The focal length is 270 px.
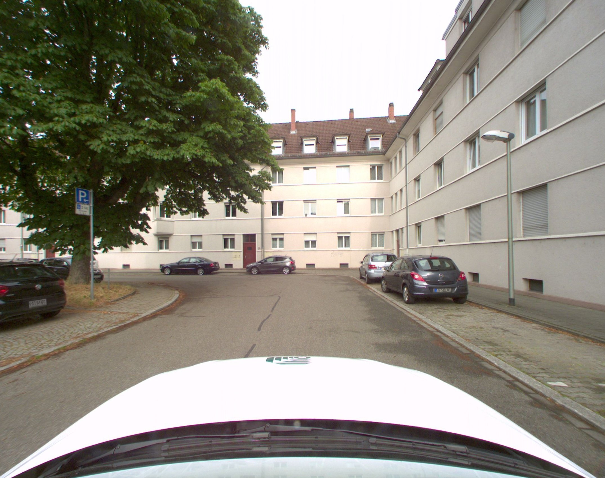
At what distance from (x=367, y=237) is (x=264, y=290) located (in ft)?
52.0

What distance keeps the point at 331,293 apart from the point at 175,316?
5747 millimetres

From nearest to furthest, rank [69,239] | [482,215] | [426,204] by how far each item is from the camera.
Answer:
[69,239]
[482,215]
[426,204]

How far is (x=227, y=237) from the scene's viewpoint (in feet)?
84.5

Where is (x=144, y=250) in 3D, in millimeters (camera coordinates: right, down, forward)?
(-15566, 1085, 25884)

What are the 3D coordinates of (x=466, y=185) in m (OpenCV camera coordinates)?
(7.14, -2.27, 12.62)

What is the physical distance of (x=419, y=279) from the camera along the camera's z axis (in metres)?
8.14

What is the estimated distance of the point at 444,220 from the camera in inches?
582

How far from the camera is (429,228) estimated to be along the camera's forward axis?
16.6 m

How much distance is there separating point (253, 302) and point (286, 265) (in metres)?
12.6

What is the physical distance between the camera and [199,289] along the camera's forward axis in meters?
12.4

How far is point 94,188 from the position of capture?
9.87 m

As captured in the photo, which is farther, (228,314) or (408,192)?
(408,192)

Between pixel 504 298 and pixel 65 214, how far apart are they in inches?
586

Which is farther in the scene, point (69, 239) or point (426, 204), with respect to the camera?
point (426, 204)

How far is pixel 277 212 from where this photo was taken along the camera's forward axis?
84.4 feet

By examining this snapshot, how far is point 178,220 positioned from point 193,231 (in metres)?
1.79

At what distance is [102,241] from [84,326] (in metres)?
5.27

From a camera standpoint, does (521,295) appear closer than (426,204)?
Yes

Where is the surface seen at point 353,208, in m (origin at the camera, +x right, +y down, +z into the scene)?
(4.50, -2.66, 25.28)

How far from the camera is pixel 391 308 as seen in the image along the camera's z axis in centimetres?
762

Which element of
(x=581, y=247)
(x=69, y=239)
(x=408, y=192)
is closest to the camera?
(x=581, y=247)

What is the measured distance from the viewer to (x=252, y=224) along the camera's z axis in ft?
83.9
